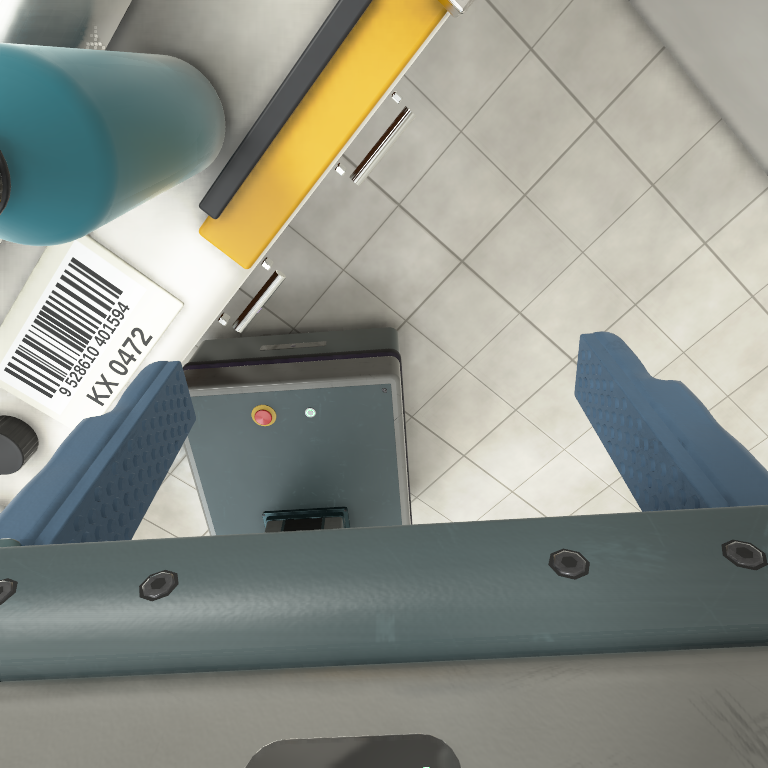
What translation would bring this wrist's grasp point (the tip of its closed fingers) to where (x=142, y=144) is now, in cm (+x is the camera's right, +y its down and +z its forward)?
(-8.2, -8.0, 3.2)

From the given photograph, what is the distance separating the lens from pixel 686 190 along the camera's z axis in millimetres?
1148

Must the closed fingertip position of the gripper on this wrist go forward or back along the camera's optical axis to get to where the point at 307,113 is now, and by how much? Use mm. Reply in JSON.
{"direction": "forward", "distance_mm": 127}

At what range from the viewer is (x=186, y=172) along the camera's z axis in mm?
259

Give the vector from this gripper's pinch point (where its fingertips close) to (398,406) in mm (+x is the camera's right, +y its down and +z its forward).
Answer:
(29, 45, 926)

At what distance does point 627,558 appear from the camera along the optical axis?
2.72 inches

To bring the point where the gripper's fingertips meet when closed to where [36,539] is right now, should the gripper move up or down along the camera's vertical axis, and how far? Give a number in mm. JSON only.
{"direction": "down", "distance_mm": 29}

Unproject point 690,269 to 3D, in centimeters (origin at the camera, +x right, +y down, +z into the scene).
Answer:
(65.9, -24.6, 122.7)

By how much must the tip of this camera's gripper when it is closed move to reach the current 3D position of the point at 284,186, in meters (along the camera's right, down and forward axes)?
(-0.053, -0.105, 0.144)

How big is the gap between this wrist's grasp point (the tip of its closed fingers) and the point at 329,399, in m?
0.922

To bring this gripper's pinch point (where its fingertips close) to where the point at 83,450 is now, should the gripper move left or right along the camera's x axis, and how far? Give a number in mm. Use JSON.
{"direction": "left", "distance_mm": 63}

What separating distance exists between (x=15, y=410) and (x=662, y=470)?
0.413m

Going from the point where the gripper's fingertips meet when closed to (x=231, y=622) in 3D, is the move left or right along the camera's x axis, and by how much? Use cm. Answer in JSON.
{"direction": "left", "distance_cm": 1.6}

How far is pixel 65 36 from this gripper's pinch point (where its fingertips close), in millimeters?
213

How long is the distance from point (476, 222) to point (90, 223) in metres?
1.074

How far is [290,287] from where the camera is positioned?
4.082 ft

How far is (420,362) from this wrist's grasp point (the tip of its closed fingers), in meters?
1.173

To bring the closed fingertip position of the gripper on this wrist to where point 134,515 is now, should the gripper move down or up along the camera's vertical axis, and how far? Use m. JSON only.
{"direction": "down", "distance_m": 0.031}

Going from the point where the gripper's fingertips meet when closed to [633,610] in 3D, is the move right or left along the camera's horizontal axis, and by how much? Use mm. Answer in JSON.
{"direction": "right", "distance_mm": 28}

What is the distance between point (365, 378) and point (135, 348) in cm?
70.9
